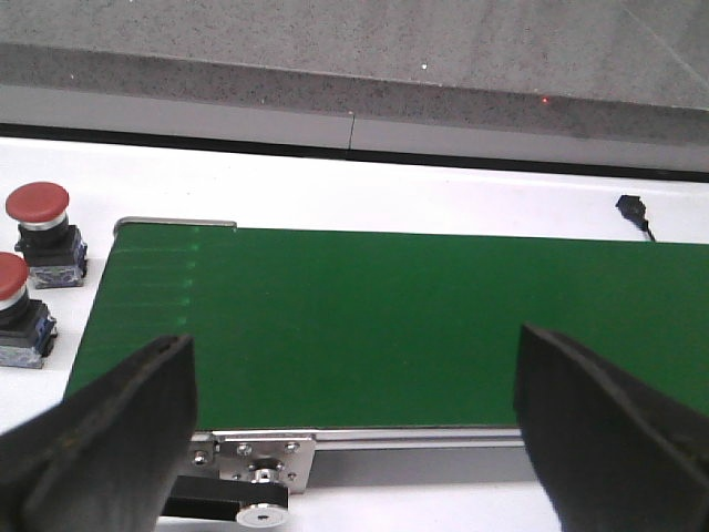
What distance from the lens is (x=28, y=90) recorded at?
498 mm

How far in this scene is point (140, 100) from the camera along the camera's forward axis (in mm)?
513

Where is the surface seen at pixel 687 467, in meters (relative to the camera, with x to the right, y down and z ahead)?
(0.040, 0.027, 0.065)

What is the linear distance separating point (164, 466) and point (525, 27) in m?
0.659

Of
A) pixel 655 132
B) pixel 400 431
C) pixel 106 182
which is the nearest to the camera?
pixel 400 431

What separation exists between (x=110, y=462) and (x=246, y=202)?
1.437ft

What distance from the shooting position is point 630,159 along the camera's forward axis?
60.2 cm

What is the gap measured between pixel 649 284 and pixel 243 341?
287 millimetres

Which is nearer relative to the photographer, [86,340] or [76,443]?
[76,443]

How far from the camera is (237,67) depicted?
0.487 m

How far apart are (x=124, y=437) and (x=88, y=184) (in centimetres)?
46.7

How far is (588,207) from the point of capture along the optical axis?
1.842 ft

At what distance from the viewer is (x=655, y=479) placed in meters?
0.071

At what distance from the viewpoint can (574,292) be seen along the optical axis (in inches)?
14.83

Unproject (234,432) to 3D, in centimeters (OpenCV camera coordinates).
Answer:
(-6.1, 9.7, 27.6)

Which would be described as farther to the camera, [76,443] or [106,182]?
[106,182]

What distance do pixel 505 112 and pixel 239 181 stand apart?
26.8cm

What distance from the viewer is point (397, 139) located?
563 millimetres

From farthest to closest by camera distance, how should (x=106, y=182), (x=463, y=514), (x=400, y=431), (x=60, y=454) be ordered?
(x=106, y=182) > (x=463, y=514) > (x=400, y=431) > (x=60, y=454)

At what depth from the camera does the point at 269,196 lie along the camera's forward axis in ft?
1.680

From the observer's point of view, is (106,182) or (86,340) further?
(106,182)

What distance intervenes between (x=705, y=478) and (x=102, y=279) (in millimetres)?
336

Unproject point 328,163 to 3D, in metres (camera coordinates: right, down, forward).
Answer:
(-0.028, -0.081, 0.562)
